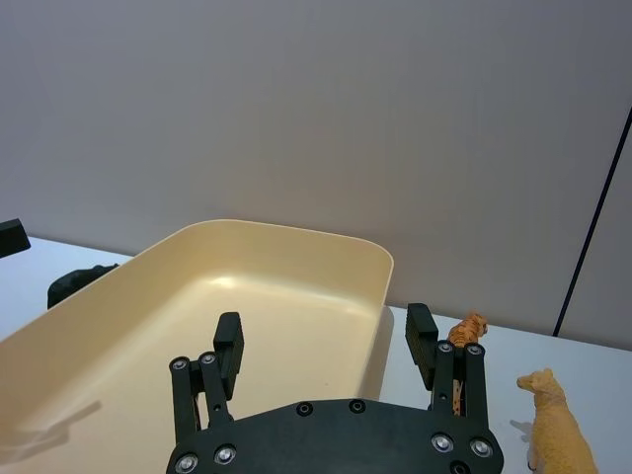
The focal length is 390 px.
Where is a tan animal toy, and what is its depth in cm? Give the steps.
Position in the image: (555, 430)
Edges: (530, 436), (576, 418)
Size in the image = √((576 - 530)² + (436 - 418)²) = 49 px
Actual size ≈ 3.1 cm
Depth = focal length × actual size / size in the image = 390 × 3.1 / 49 = 24.7 cm
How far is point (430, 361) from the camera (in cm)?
15.2
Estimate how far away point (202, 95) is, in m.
0.43
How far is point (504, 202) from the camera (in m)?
0.39
